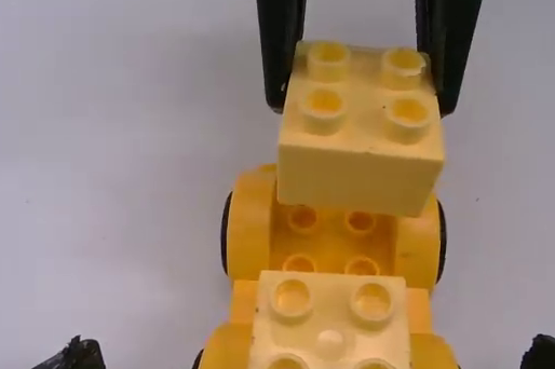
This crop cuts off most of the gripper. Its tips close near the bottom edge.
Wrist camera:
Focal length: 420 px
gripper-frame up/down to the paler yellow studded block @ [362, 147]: up 1.9 in
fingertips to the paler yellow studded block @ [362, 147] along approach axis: 0.3 in
